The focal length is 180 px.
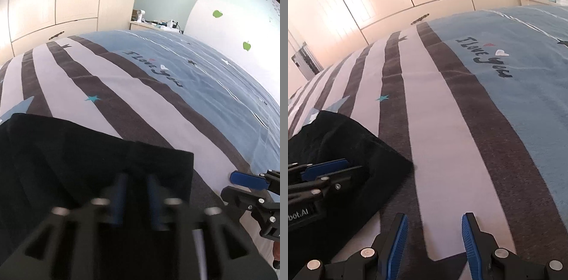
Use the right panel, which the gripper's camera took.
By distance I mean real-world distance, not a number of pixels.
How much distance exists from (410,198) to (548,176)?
113mm

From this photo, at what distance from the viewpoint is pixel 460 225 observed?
0.387 ft

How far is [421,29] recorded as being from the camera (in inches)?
19.95

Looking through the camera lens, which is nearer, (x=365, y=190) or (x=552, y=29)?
(x=365, y=190)

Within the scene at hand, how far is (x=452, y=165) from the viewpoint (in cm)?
15.3

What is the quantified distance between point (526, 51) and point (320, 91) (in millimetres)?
502

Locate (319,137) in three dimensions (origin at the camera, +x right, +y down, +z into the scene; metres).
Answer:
(-0.166, -0.009, 0.251)

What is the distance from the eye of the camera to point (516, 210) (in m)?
0.111

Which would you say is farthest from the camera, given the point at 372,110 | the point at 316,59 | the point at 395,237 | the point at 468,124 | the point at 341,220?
the point at 316,59

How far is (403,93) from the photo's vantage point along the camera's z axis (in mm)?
258

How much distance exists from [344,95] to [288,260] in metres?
0.305

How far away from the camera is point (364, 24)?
0.988 m

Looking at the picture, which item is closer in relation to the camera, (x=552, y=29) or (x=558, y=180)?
(x=558, y=180)

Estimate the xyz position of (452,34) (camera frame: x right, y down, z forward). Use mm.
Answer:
(53, -255, 389)

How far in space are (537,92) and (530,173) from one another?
0.108 m

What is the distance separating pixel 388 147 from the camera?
0.613ft

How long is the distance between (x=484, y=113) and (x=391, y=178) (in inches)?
4.36

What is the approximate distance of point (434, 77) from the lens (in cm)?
26.2

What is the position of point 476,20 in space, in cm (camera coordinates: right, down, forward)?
(13.1, -35.1, 44.1)

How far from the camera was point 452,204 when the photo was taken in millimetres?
131

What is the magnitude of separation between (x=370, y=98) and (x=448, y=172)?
19.9cm

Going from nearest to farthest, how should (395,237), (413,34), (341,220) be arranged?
1. (395,237)
2. (341,220)
3. (413,34)

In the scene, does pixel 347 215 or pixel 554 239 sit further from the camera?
pixel 347 215
